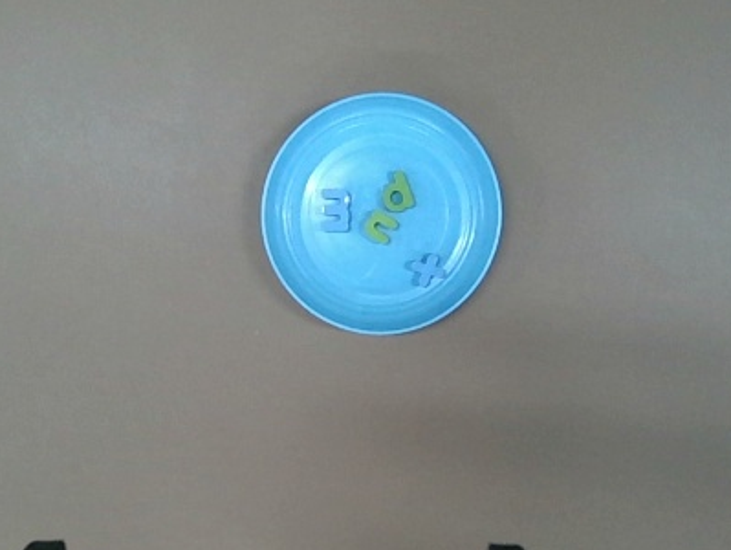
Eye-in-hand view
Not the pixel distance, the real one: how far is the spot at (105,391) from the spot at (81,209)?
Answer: About 6.4 inches.
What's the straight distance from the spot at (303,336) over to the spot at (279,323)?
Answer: About 0.9 inches.
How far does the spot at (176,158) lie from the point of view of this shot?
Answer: About 24.0 inches.
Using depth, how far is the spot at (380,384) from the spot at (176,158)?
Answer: About 10.4 inches.
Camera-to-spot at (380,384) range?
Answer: About 24.8 inches.
